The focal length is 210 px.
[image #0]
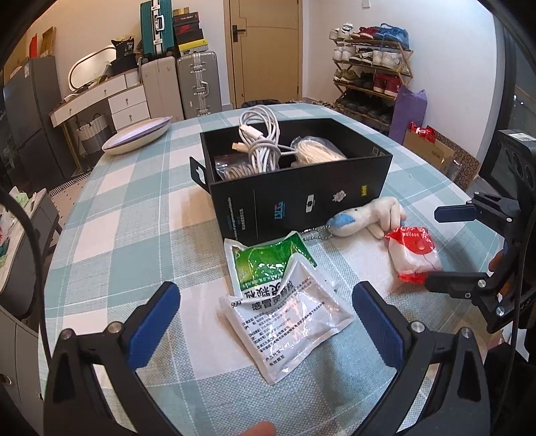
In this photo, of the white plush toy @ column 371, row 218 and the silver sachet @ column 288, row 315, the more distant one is the white plush toy.
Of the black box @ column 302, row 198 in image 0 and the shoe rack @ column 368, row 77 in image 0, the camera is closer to the black box.
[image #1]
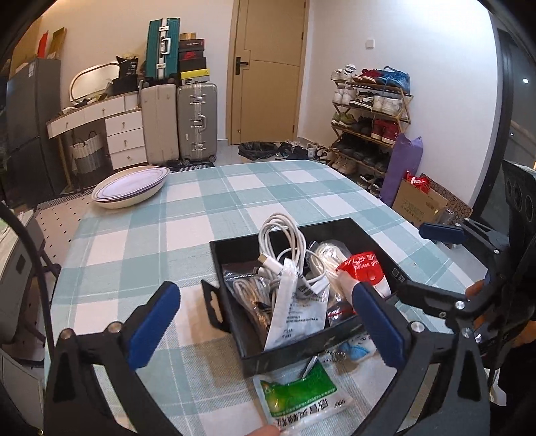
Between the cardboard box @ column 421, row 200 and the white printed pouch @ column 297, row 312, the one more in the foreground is the white printed pouch.
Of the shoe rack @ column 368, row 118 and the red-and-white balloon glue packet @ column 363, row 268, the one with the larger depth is the shoe rack.
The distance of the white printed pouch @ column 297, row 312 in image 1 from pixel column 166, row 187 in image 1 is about 41.6 centimetres.
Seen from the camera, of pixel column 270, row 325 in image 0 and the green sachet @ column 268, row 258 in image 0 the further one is the green sachet @ column 268, row 258 in image 0.
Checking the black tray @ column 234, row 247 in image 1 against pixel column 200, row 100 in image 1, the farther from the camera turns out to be pixel column 200, row 100 in image 1.
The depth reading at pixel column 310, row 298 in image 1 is 17.4 centimetres.
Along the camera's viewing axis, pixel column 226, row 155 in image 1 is 196.9 centimetres out.
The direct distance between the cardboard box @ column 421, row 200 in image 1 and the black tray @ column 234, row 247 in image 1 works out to 123.7 centimetres.
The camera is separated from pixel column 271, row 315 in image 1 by 17.7 centimetres.
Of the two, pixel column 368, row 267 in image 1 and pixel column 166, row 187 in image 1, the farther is pixel column 166, row 187 in image 1.
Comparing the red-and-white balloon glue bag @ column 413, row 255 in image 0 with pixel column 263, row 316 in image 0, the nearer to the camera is pixel column 263, row 316 in image 0.
